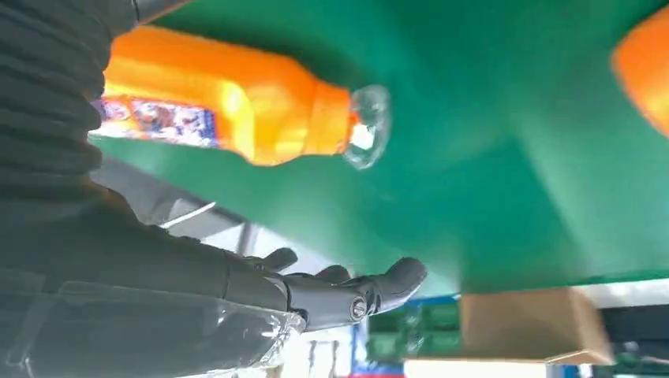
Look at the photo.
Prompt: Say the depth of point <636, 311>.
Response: ~69.9 cm

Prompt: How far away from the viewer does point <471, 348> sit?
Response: ~68.9 cm

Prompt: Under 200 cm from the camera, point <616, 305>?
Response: yes

